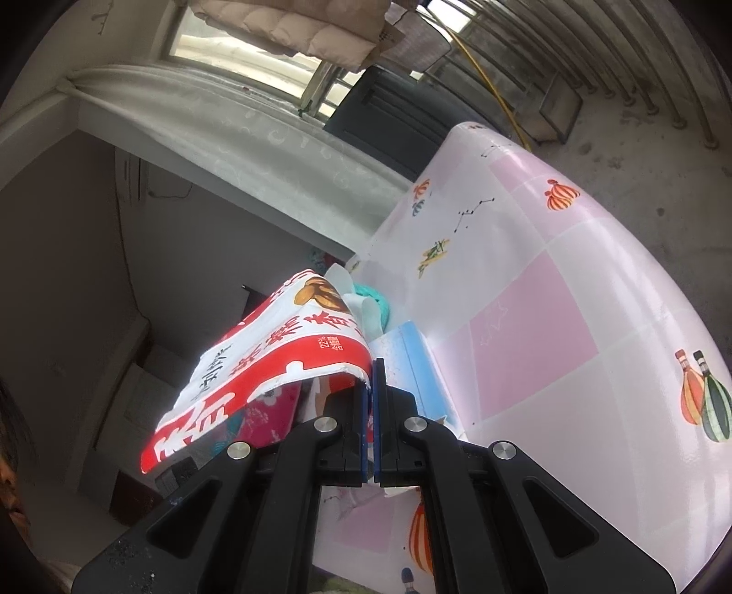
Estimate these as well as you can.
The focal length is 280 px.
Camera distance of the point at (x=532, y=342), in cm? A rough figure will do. 18 cm.
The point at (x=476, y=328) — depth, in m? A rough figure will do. 0.25 m.
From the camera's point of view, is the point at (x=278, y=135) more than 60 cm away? Yes.
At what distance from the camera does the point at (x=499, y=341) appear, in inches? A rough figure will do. 8 in.
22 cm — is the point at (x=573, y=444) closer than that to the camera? Yes.
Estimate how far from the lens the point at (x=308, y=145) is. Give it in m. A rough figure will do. 0.91 m.
